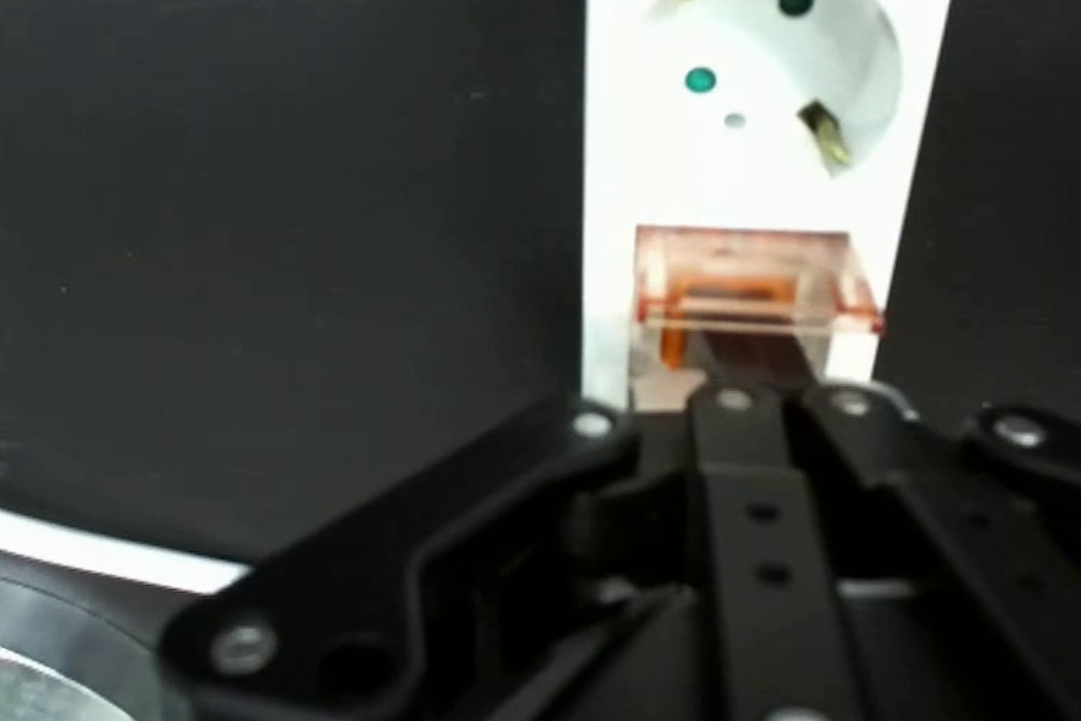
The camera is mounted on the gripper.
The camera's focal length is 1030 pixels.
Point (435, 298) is 0 cm above the table.
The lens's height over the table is 18 cm.
